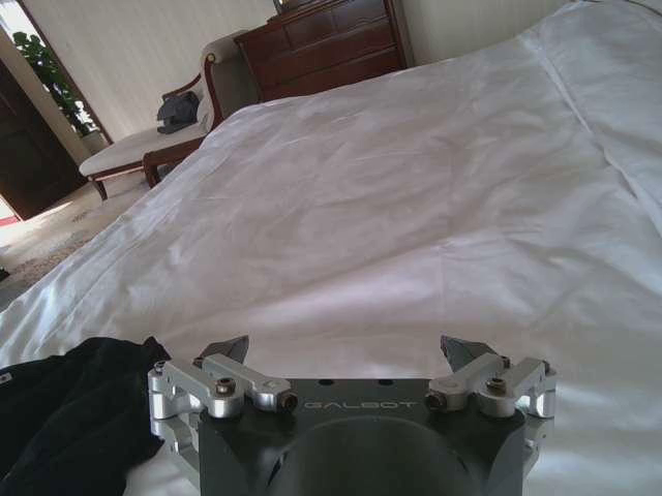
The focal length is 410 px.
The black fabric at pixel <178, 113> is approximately 0.36 meters in width.
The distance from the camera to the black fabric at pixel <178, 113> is 3.37 meters.
